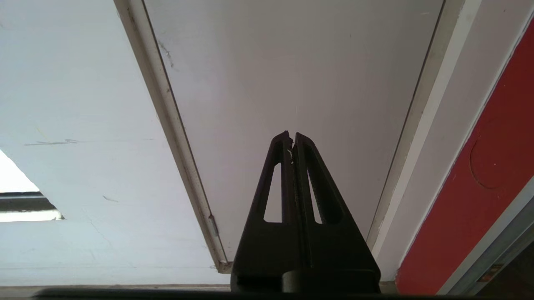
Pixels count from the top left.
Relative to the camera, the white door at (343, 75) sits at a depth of 53.9 cm.
